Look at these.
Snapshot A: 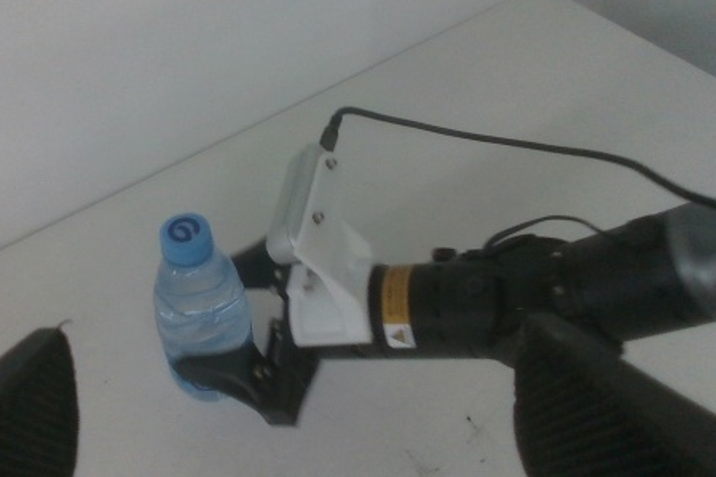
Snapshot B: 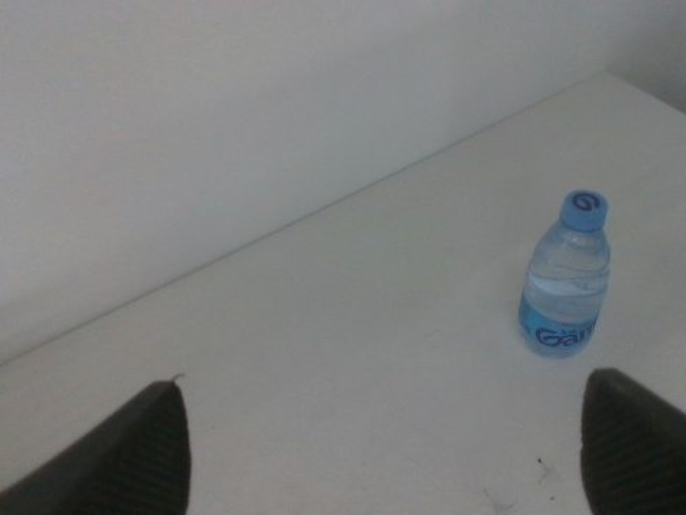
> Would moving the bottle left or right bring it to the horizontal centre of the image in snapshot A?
Right.
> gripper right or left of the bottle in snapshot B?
Left.
